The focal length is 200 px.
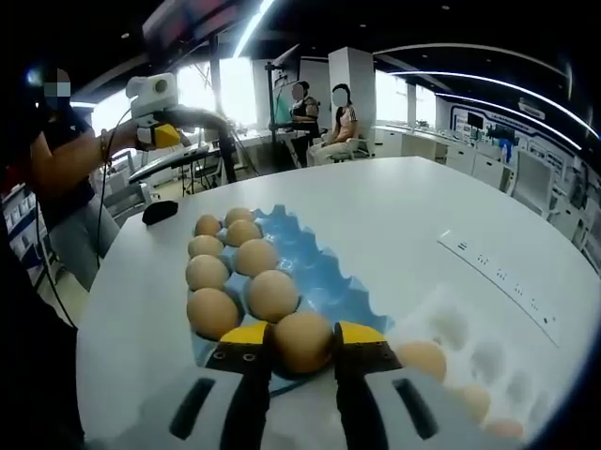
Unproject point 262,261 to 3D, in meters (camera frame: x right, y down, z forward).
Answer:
(-0.035, 0.027, 0.166)

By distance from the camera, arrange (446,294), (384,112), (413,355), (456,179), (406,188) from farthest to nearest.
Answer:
(384,112), (456,179), (406,188), (446,294), (413,355)

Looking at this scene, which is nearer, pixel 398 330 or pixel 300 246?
pixel 398 330

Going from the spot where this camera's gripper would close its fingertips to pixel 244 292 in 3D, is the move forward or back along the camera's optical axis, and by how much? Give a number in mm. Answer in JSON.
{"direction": "forward", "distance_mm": 21}

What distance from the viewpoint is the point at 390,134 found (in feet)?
8.436

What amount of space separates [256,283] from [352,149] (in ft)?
6.464

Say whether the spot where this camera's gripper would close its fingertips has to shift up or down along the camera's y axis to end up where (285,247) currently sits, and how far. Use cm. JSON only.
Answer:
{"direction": "up", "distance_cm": 3.5}

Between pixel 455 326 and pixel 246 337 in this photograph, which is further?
pixel 455 326

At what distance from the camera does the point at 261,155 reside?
78.70 inches

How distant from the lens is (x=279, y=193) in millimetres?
421

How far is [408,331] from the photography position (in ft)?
0.375

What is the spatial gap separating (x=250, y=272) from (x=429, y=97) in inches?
303.71

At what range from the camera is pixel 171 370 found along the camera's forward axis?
11.2cm

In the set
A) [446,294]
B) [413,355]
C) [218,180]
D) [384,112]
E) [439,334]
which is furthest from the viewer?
[384,112]

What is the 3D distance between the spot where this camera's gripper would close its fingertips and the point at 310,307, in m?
0.013

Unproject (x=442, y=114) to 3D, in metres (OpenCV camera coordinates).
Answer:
(4.985, -4.126, 4.825)

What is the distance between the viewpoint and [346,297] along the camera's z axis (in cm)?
15.7

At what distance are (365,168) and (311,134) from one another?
1.748 metres

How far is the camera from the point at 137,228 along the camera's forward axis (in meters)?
0.341

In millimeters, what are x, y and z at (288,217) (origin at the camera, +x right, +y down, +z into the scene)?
(-19, -16, 263)

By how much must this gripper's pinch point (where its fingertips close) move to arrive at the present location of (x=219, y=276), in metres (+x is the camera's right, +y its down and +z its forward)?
(-0.084, -0.016, 0.028)

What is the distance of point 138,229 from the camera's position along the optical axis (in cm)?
33.8

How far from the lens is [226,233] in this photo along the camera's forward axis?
0.212 metres

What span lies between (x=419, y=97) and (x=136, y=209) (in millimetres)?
7407

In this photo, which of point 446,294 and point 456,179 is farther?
point 456,179

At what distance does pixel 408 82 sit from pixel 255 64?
15.184ft

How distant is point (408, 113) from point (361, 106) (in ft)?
8.742
